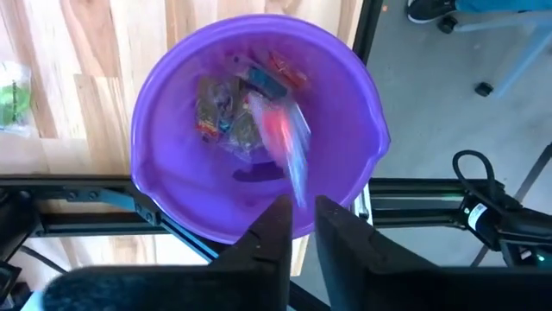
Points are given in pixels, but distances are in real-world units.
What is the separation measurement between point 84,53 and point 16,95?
0.256 feet

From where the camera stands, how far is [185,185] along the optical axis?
218 mm

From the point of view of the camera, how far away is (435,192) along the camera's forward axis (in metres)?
0.391

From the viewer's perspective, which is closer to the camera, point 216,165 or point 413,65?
point 216,165

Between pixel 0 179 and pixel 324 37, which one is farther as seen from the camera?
pixel 0 179

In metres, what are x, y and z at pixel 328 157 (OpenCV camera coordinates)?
(0.043, 0.000, 0.243)

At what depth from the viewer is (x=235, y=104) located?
26.4 cm

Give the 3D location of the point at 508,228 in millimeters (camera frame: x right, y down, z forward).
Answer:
(282, 86, 338)

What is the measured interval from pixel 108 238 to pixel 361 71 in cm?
36.4

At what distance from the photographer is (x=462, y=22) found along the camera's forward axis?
106.6 centimetres

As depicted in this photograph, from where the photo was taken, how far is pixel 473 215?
1.274 feet

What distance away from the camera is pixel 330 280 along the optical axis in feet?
0.277

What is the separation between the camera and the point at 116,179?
315mm

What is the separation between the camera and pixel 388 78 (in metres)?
1.185

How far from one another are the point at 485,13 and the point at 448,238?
1.337 metres

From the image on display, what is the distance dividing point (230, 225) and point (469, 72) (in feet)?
4.622

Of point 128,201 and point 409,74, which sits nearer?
point 128,201

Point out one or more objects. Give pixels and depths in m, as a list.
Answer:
- purple cup (346, 130): 0.220 m
